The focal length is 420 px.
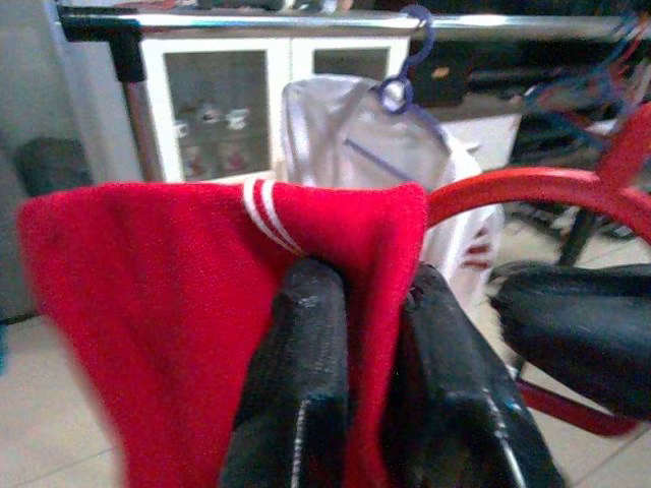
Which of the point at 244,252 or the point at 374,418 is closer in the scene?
the point at 374,418

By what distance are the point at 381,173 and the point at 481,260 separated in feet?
0.568

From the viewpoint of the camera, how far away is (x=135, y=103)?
371mm

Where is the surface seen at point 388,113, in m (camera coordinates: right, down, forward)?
(0.070, -0.159, 0.500)

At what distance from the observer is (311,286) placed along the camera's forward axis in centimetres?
6.9

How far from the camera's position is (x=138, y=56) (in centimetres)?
35.5

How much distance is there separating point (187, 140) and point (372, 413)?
3.432 ft

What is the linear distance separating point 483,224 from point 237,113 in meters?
0.795

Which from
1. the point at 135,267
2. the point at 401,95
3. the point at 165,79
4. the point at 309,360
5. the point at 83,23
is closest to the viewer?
the point at 309,360

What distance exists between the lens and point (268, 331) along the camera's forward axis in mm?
65

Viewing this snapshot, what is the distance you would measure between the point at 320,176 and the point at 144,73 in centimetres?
26.3

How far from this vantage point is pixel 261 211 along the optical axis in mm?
88

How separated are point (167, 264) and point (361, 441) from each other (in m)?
0.069

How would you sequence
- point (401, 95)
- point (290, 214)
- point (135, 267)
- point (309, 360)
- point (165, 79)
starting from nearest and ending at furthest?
point (309, 360), point (290, 214), point (135, 267), point (401, 95), point (165, 79)

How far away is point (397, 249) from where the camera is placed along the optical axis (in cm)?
6.9

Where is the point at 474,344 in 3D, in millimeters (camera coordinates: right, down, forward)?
(22, 15, 61)

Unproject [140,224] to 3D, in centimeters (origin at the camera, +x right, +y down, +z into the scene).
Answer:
(-5.1, -0.5, 10.9)

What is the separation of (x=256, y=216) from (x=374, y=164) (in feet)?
1.480

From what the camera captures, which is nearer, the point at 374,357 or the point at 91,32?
the point at 374,357

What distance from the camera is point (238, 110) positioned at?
1.023m

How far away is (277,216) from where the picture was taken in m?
0.086

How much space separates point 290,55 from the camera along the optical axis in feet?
3.278
